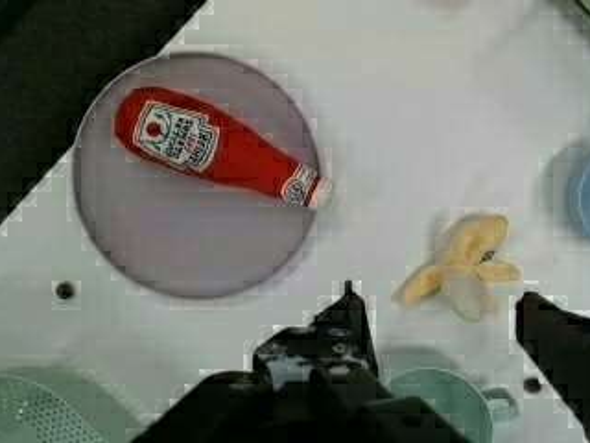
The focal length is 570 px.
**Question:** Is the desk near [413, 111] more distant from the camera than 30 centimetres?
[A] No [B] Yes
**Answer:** [B]

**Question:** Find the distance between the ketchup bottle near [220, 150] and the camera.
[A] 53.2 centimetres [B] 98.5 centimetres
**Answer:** [A]

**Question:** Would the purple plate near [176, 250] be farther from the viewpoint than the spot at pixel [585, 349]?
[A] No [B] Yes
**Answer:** [B]

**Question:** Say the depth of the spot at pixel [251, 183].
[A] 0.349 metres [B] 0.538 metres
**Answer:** [B]

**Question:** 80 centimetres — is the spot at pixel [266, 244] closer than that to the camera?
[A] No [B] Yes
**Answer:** [B]

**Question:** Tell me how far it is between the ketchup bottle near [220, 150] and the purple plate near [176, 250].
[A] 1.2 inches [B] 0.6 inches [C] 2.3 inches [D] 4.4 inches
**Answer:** [D]

